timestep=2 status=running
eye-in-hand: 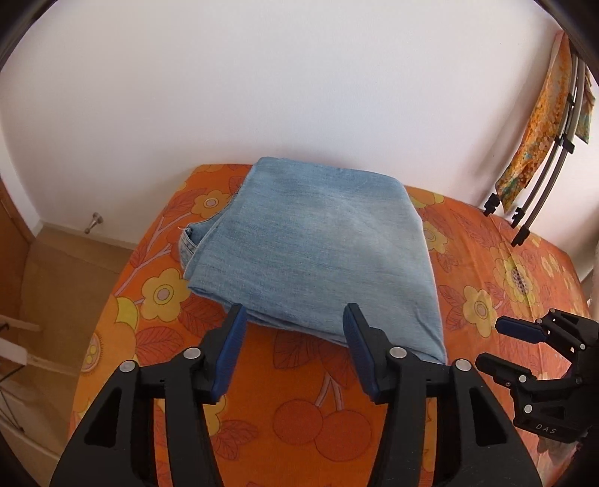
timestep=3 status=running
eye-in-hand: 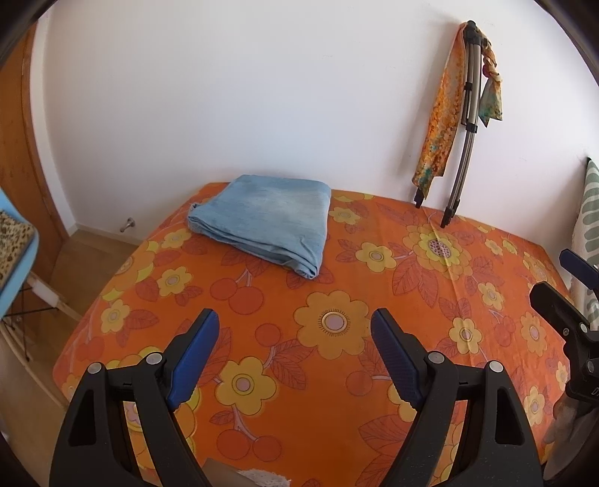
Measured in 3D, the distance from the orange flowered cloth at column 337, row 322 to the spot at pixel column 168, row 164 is sixty-nine centimetres.
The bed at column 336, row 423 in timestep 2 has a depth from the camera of fifteen centimetres.
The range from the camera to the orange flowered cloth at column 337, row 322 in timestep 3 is twenty-nine centimetres.
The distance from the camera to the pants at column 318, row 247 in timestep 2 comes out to twenty-three centimetres.
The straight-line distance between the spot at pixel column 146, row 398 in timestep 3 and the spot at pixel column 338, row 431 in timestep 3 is twenty-one centimetres.
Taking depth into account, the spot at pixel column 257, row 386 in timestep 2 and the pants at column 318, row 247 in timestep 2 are fourteen centimetres apart.
